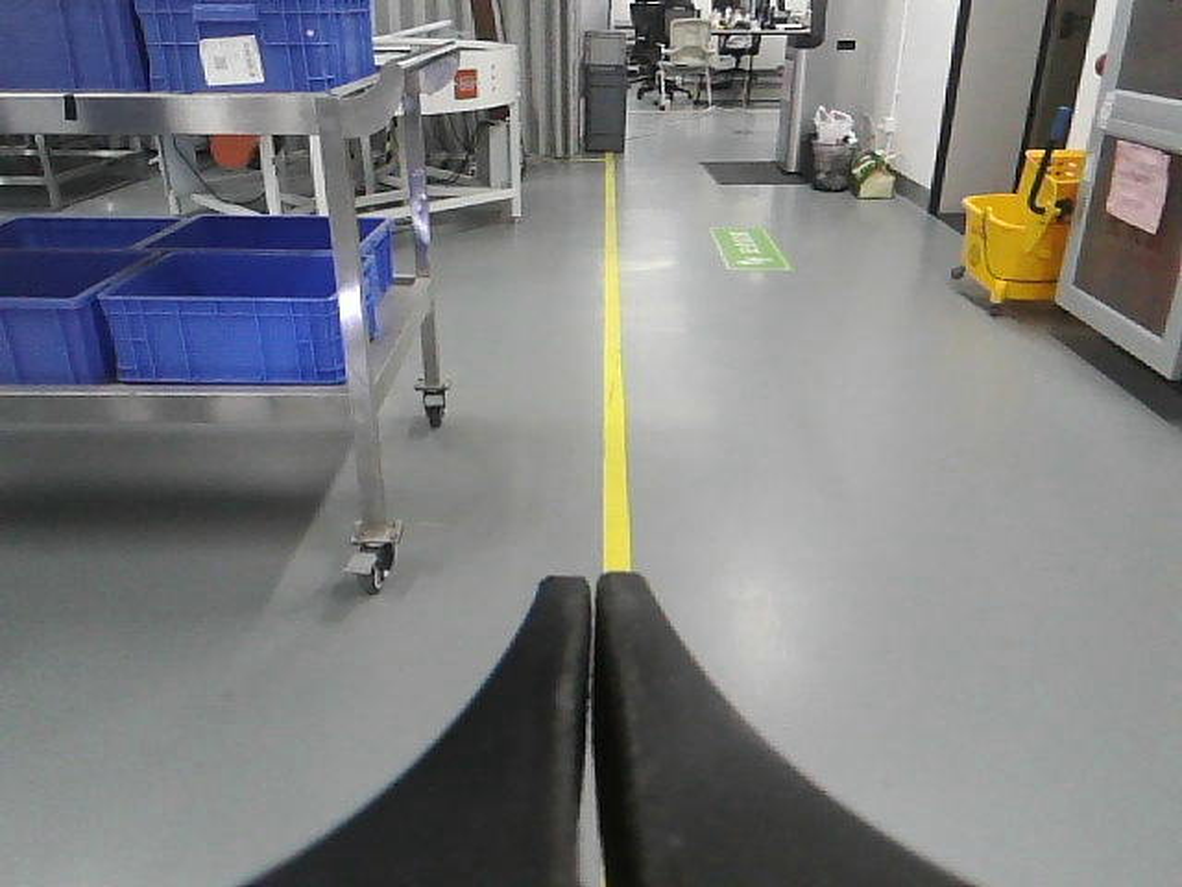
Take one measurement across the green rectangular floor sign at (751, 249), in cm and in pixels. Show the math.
True span ≈ 28.5 cm
Endpoints: (717, 249), (780, 249)
Span in pixels = 780 - 717 = 63 px
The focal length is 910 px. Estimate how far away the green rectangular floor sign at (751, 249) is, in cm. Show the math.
Depth = focal length · true span / span in pixels = 910 · 28.5 / 63 = 411.7 cm
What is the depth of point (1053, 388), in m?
2.700
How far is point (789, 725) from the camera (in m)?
1.435
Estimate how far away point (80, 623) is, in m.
1.666
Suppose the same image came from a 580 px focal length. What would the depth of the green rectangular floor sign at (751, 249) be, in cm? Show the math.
Depth = focal length · true span / span in pixels = 580 · 28.5 / 63 = 262.4 cm
